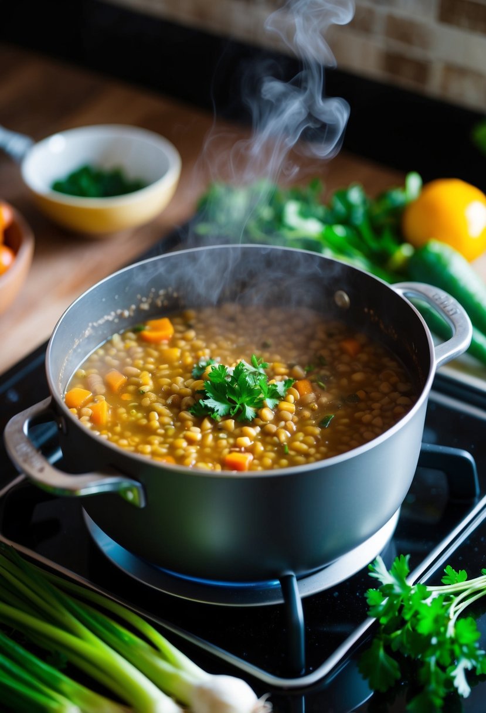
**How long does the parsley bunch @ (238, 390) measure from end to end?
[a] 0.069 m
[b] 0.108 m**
[a] 0.069 m

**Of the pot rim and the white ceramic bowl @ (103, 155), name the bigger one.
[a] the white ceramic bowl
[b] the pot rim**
[b] the pot rim

